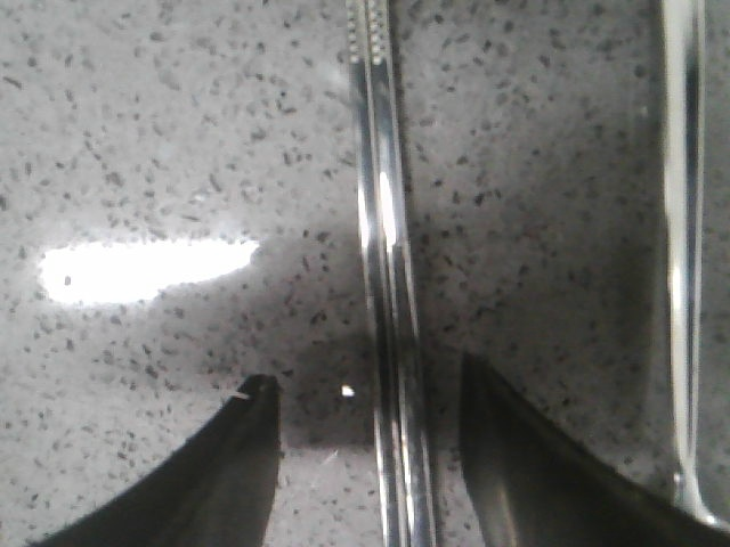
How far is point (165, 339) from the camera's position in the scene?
0.413 ft

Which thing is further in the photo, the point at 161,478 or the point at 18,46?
the point at 18,46

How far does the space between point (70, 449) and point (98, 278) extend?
43mm

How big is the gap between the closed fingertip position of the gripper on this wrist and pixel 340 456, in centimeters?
2.3

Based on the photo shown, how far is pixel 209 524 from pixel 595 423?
0.096 m

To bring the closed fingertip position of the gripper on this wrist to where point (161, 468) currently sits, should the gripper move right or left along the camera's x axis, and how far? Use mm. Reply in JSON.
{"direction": "left", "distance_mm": 31}

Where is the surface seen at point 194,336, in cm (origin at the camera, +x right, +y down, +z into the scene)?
(-3.7, 1.7, 12.6)

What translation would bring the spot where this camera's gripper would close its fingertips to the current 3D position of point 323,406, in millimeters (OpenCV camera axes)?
(-12, 2, 13)

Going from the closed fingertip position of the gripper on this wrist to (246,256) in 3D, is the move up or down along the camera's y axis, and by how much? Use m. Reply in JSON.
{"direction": "up", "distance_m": 0.033}

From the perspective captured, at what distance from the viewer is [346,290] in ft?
0.404

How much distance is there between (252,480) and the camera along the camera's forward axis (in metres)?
0.089

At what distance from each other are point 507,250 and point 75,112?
0.307 feet

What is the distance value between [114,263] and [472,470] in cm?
8.5

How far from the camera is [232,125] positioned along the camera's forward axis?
11.5cm

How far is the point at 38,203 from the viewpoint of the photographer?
0.119m

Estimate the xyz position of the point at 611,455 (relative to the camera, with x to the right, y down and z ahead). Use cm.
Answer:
(5.9, 4.6, 13.2)

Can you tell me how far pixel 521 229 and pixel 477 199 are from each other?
0.038 ft

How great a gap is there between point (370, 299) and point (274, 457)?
0.038 meters

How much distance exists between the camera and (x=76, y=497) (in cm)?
13.5

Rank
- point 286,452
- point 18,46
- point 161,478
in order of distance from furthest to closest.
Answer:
point 286,452
point 18,46
point 161,478

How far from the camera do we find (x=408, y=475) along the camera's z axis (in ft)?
0.438

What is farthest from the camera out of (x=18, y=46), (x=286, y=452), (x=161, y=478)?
(x=286, y=452)

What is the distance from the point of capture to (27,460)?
133 mm

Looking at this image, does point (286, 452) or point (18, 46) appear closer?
point (18, 46)

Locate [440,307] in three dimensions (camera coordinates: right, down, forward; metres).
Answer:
(0.018, 0.010, 0.124)

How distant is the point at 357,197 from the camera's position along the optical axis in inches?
4.66

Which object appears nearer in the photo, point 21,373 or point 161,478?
point 161,478
